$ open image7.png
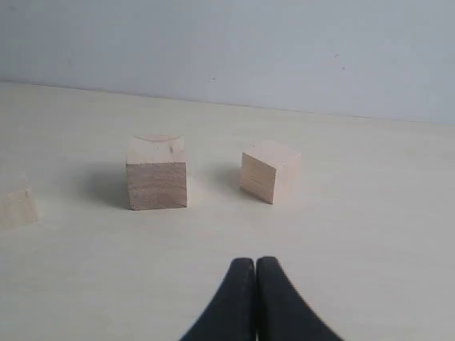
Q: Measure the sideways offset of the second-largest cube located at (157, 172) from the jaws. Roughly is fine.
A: 9cm to the left
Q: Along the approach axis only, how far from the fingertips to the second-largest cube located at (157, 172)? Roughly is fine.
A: ~28cm
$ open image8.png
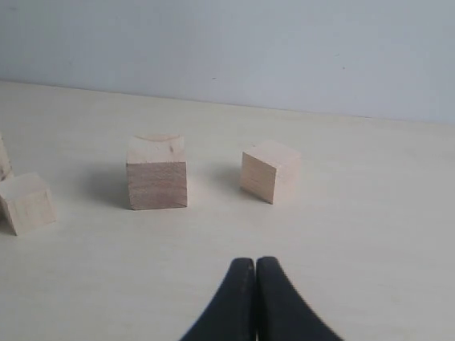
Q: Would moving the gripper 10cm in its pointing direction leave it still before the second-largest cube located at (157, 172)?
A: Yep
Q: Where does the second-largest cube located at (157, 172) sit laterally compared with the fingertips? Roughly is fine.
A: 9cm to the left
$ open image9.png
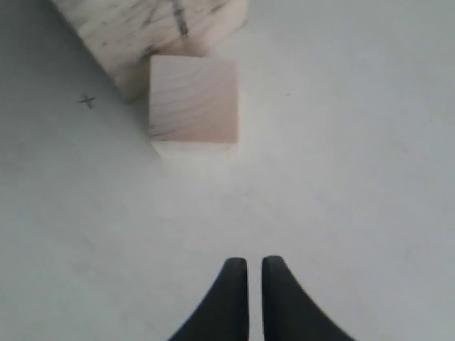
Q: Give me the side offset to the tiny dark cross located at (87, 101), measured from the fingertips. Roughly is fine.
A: 8cm to the left
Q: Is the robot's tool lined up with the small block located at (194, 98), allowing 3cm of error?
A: Nope
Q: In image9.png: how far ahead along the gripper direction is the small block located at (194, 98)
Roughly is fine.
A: ~7cm
